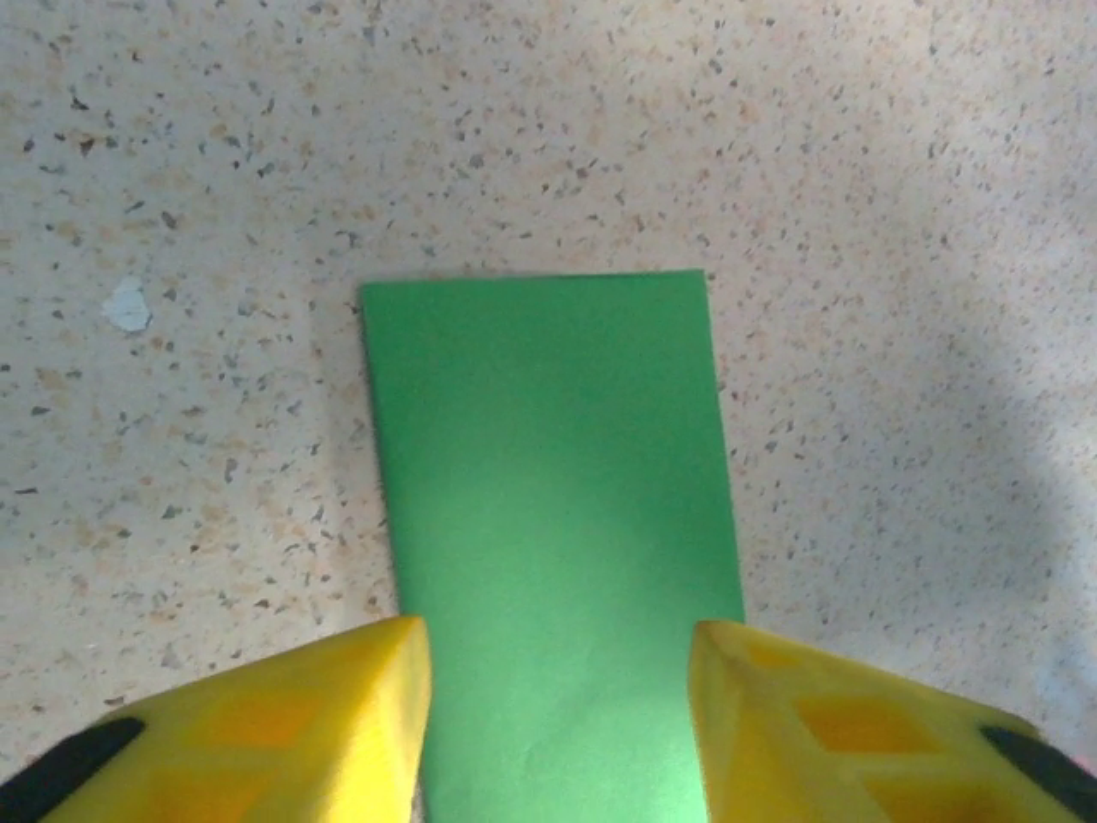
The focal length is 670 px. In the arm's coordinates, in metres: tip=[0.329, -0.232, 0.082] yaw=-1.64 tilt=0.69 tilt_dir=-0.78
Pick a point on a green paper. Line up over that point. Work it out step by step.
Green paper: at (551, 438)
Spot straight below the gripper: (417, 565)
Offset right in the picture ≈ 0.034 m
Offset up in the picture ≈ 0.029 m
Picture right, in the arm's axes = (cos(yaw), sin(yaw)) = (cos(-1.64), sin(-1.64)) = (-0.069, -0.998)
Picture up, in the arm's axes = (-sin(yaw), cos(yaw)) = (0.998, -0.069)
Move = offset right × picture right + offset up × picture up = 0.034 × (-0.069, -0.998) + 0.029 × (0.998, -0.069) = (0.027, -0.036) m
Target = tip + move = (0.329, -0.232) + (0.027, -0.036) = (0.356, -0.268) m
Distance to move = √(0.027² + (-0.036)²) = 0.045 m
Already lined up (within 0.02 m)? 0.045 ≥ 0.02, so no
